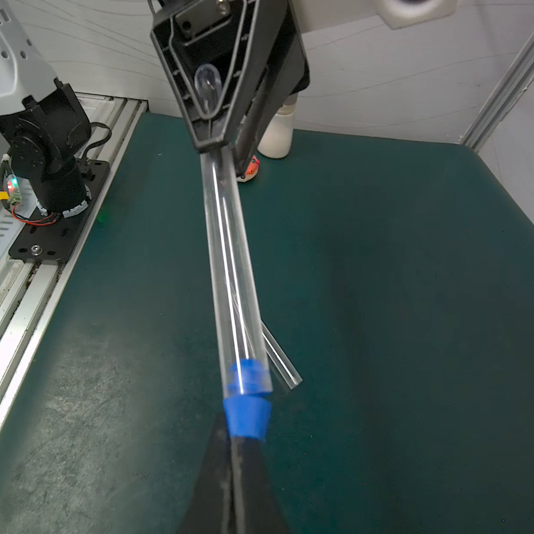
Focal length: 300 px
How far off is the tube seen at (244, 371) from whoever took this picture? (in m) 0.10
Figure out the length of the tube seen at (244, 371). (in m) 0.10
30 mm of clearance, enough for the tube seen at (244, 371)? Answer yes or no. yes
